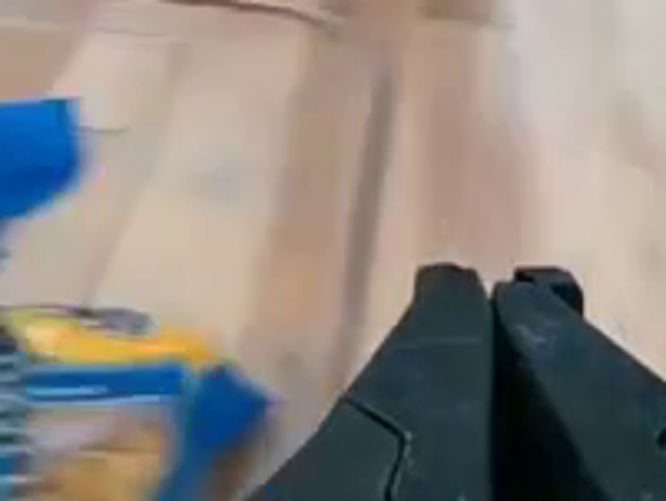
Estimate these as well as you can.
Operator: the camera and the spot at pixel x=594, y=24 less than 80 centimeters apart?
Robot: Yep
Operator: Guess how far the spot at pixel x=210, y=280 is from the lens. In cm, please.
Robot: 32.5
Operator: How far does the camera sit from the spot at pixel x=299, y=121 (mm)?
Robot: 398
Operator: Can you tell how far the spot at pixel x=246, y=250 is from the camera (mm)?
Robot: 338
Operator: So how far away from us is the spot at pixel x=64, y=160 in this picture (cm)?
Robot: 18.0
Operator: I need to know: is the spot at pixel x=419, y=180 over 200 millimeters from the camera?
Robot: Yep
